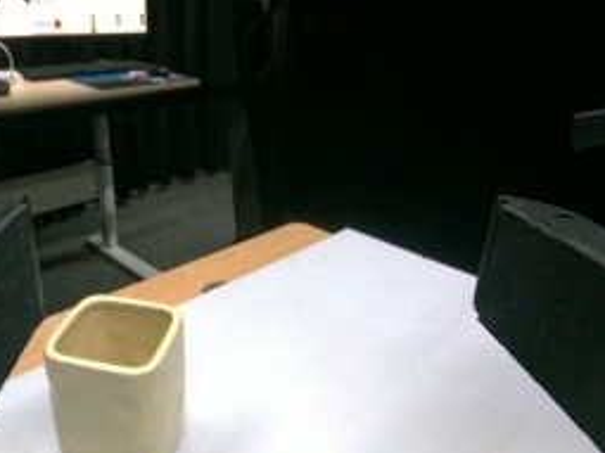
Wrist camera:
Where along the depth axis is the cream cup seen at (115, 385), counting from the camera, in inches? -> 11.9 in
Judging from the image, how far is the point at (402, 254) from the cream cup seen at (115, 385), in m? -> 0.509 m
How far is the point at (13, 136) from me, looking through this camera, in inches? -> 74.0 in
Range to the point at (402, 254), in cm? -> 74.2 cm
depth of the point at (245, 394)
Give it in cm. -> 44.5 cm
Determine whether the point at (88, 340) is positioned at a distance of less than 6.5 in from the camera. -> nope
